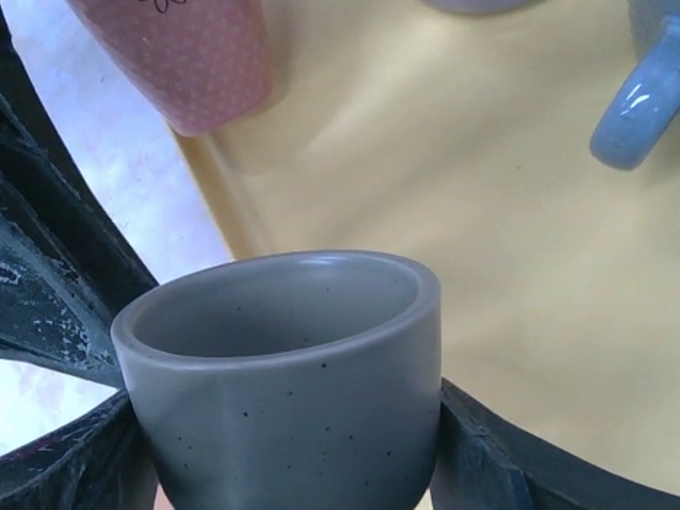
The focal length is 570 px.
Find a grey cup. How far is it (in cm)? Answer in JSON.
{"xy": [282, 371], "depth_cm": 9.2}
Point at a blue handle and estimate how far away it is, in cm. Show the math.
Pixel: (664, 79)
Edges: (631, 75), (678, 111)
Size in the image = sqrt((678 - 631)^2 + (111 - 75)^2) = 59 px
True size ≈ 1.3 cm
Distance = focal length * true size / size in the image = 570 * 1.3 / 59 = 12.6 cm
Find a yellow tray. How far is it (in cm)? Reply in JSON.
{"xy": [422, 134], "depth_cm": 21.6}
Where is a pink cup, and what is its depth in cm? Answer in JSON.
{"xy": [176, 15], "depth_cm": 18.0}
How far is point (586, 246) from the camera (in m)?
0.194
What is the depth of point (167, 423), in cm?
10.0
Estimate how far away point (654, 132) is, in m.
0.131
